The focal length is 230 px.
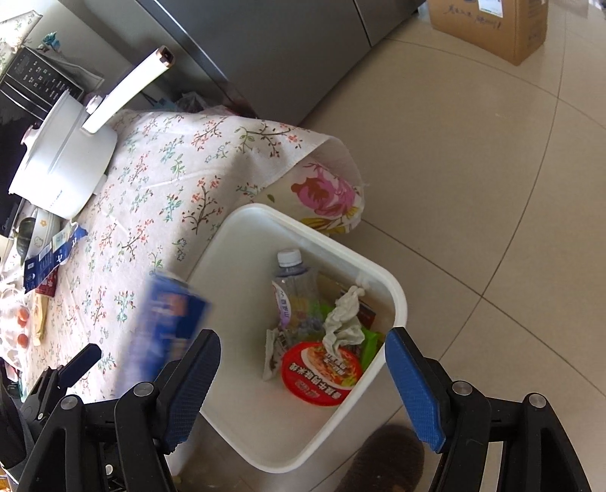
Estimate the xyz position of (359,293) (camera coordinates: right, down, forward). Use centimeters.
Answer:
(7.0, 4.9, 33.6)

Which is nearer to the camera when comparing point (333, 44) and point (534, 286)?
point (534, 286)

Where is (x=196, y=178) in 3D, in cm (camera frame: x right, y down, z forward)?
(-11.6, -8.2, 27.0)

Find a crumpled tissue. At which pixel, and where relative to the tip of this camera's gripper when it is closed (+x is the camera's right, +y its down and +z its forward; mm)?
[343, 322], offset (50, 51, 214)

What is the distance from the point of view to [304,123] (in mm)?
646

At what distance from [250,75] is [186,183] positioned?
1.021 feet

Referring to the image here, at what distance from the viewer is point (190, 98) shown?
1.876 ft

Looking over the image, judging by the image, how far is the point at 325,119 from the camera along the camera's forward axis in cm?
62.5

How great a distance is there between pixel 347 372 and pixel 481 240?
1.070ft

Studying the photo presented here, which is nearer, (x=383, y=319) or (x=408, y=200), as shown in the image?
(x=383, y=319)

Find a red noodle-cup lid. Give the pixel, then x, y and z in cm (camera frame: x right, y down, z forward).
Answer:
(322, 373), at (2.6, 16.6, 35.5)

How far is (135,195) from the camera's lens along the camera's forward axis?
1.077 ft

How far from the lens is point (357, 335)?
1.102ft

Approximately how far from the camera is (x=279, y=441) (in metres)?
0.251

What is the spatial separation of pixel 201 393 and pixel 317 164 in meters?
0.298

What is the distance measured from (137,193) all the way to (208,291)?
17.8 cm

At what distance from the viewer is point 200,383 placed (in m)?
0.087

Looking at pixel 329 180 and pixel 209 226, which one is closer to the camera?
pixel 209 226

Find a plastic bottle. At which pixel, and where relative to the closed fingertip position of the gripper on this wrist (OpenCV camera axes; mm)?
[294,280], offset (-13, -2, 226)

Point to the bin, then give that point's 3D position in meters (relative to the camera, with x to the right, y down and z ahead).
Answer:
(394, 288), at (0.073, 0.027, 0.209)

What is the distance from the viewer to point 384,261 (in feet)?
1.562
